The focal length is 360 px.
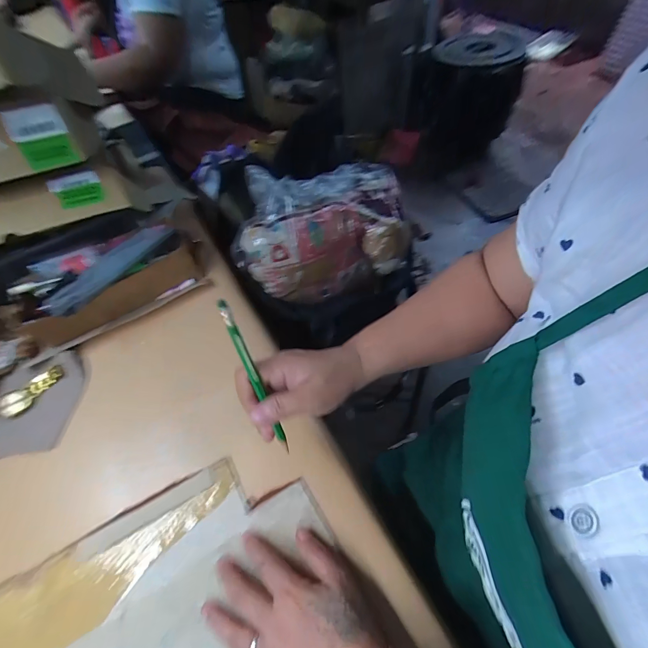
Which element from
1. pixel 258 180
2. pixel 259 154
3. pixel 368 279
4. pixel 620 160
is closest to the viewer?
pixel 620 160

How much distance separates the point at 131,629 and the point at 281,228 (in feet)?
1.486

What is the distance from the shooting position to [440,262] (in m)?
1.650

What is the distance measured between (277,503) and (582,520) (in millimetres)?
248

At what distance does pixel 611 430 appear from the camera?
17.6cm

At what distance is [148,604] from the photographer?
11.86 inches

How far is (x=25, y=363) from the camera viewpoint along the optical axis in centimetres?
44.7

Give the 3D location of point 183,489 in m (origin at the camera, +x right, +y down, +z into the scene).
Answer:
(-0.139, 0.164, 0.350)

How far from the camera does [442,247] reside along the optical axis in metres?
1.699

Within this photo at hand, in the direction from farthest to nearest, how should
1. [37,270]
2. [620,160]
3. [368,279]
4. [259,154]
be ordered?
[259,154], [368,279], [37,270], [620,160]

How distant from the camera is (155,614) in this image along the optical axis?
11.69 inches

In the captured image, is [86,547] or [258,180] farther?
[258,180]

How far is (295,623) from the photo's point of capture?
0.258 metres

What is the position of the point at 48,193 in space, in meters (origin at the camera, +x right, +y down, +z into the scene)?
(-0.333, -0.158, 0.427)

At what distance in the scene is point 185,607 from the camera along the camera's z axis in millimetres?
300

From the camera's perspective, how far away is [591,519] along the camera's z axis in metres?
0.170

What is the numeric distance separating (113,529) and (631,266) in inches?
17.39

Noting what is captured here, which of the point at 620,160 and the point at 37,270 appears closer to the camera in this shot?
the point at 620,160

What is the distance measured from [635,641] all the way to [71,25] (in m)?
2.418

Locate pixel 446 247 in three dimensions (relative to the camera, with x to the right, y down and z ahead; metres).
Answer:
(0.574, -0.360, 1.702)

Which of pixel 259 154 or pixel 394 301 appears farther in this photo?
pixel 259 154

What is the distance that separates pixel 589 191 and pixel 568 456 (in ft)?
0.457

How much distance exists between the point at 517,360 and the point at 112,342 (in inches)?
18.14
